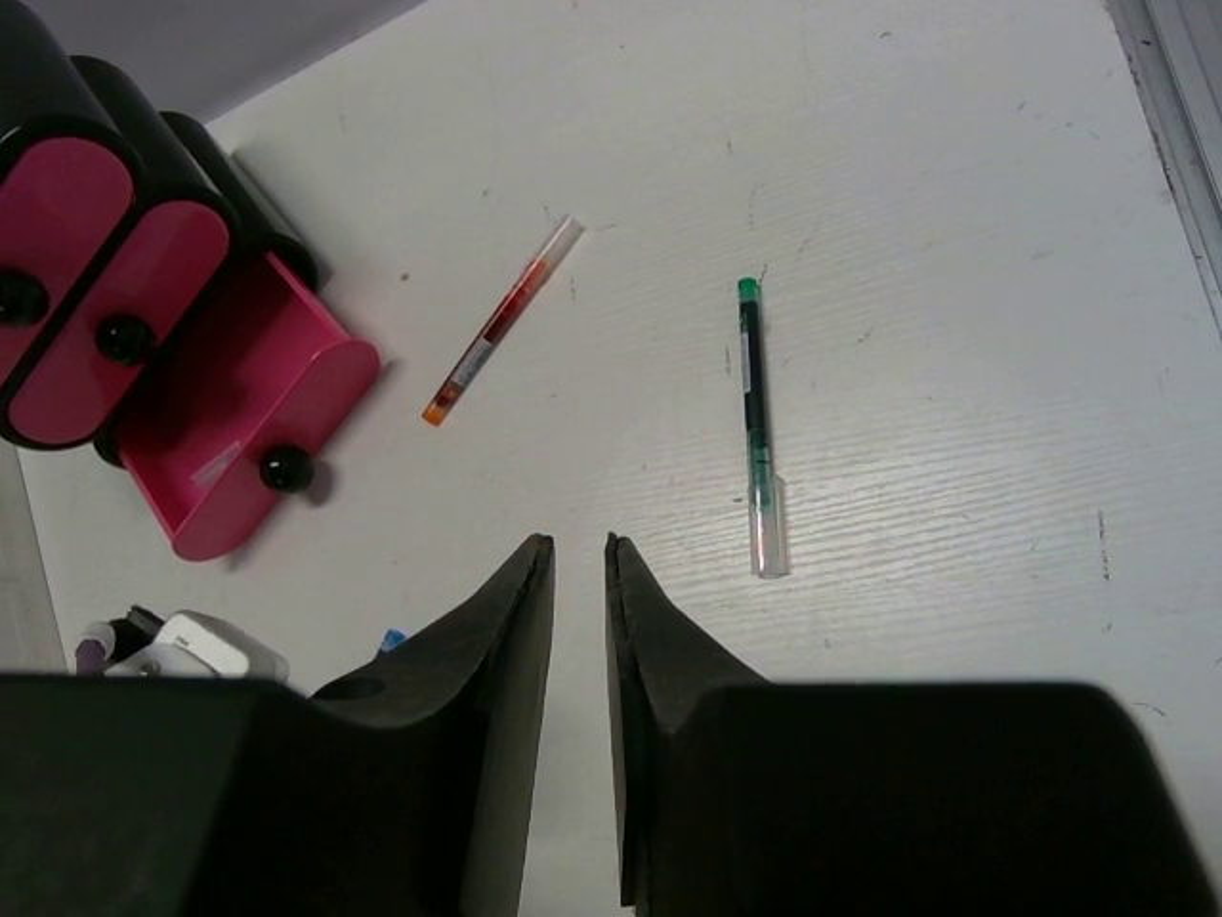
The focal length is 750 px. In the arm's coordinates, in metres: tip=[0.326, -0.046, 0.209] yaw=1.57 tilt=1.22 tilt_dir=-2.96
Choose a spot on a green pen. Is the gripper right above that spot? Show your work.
Green pen: at (770, 562)
Spot straight below the gripper: (801, 629)
Offset right in the image ≈ -0.011 m
Offset up in the image ≈ 0.029 m
Image right, in the arm's axes = (cos(yaw), sin(yaw)) = (cos(1.57), sin(1.57)) = (0.001, 1.000)
Image up, in the arm's axes = (-sin(yaw), cos(yaw)) = (-1.000, 0.001)
Move = offset right · image right + offset up · image up = -0.011 · (0.001, 1.000) + 0.029 · (-1.000, 0.001) = (-0.029, -0.011) m
New position = tip + move = (0.326, -0.046) + (-0.029, -0.011) = (0.297, -0.057) m
Distance to move = √((-0.029)² + (-0.011)²) = 0.031 m
Lined up (within 0.02 m)? 0.031 ≥ 0.02, so no
